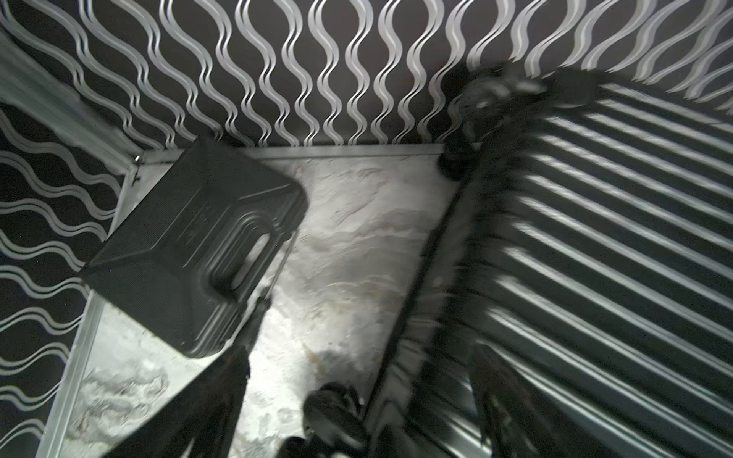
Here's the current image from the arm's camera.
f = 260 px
Query: For this image, determine the depth of the smaller flat black plastic case at [198, 246].
Result: about 31.5 cm
Query: Which way is the smaller flat black plastic case at [198, 246] from the fingertips, left or right, and how far?
Result: 20.2 cm left
